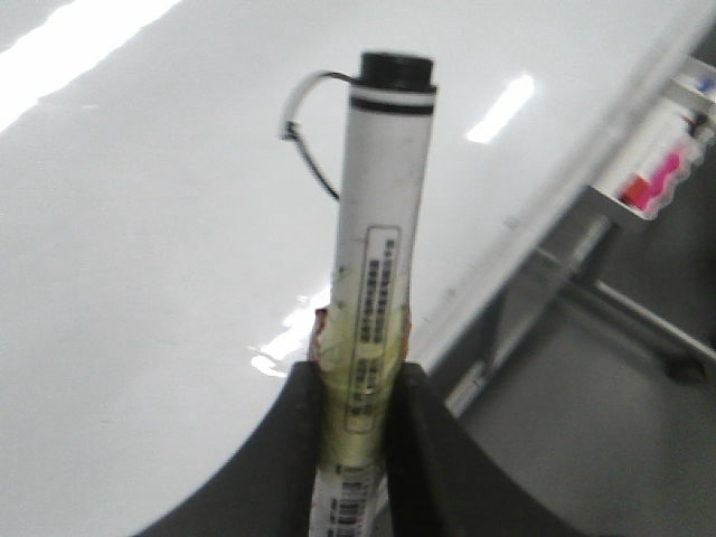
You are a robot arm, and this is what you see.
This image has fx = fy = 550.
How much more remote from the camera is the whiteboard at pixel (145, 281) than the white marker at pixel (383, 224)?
around 0.162 metres
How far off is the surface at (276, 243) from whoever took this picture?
around 0.276 metres
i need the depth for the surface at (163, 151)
around 0.261 metres
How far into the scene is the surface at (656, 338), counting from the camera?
around 1.203 metres
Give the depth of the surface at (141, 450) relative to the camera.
around 0.242 metres
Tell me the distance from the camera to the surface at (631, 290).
around 1.185 metres
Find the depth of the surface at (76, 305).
around 0.240 metres
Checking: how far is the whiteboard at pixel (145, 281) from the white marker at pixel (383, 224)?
around 0.192 metres
